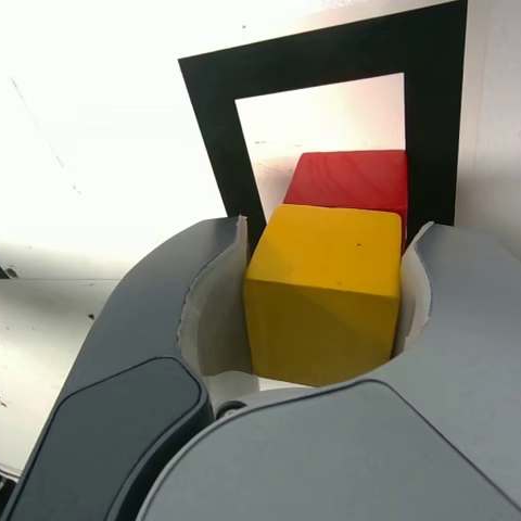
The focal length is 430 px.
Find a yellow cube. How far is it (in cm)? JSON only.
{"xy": [321, 284], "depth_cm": 10.1}
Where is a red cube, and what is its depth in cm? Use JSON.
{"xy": [365, 179], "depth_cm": 14.5}
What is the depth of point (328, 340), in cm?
10.8
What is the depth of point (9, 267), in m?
0.274
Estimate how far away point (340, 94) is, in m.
0.152
